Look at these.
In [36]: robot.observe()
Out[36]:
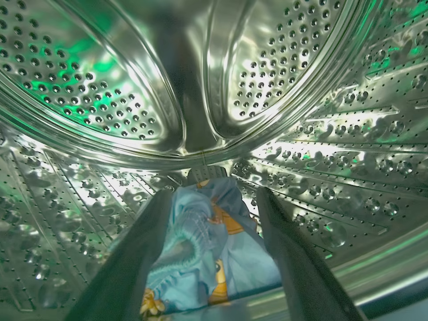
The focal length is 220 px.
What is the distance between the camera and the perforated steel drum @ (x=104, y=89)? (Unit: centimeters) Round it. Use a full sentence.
In this image, the depth of the perforated steel drum @ (x=104, y=89) is roughly 33 centimetres.

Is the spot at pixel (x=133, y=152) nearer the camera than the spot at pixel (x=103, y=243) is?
No.

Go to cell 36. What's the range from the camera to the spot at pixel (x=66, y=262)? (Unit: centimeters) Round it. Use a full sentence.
The spot at pixel (x=66, y=262) is at a depth of 24 centimetres.

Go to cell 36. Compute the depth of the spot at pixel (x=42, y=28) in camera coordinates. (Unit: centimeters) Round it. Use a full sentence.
In camera coordinates, the spot at pixel (x=42, y=28) has a depth of 26 centimetres.

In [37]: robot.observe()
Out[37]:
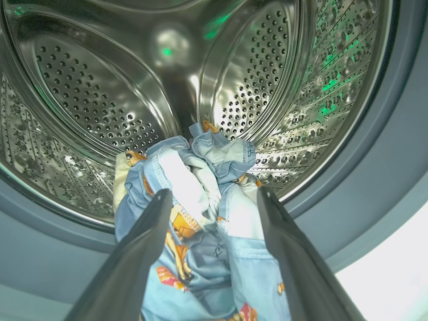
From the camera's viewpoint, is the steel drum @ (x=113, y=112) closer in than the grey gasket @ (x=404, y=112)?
No.

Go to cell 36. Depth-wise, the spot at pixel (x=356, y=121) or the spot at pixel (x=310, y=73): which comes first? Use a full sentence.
Between the spot at pixel (x=356, y=121) and the spot at pixel (x=310, y=73), the one that comes first in depth is the spot at pixel (x=356, y=121).

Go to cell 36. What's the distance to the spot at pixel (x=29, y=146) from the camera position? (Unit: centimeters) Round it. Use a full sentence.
Looking through the camera, the spot at pixel (x=29, y=146) is about 30 centimetres away.

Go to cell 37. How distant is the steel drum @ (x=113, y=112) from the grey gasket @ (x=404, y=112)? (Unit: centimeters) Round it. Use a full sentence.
distance from the grey gasket @ (x=404, y=112) to the steel drum @ (x=113, y=112) is roughly 47 centimetres

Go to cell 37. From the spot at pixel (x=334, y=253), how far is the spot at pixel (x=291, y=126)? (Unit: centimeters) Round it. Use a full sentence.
The distance from the spot at pixel (x=334, y=253) to the spot at pixel (x=291, y=126) is 32 centimetres.

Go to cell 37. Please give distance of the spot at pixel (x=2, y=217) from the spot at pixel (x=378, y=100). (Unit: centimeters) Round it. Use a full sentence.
The spot at pixel (x=2, y=217) and the spot at pixel (x=378, y=100) are 29 centimetres apart.

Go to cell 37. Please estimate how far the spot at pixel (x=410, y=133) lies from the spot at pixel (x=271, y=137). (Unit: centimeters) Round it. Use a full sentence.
The 3D distance between the spot at pixel (x=410, y=133) and the spot at pixel (x=271, y=137) comes to 34 centimetres.

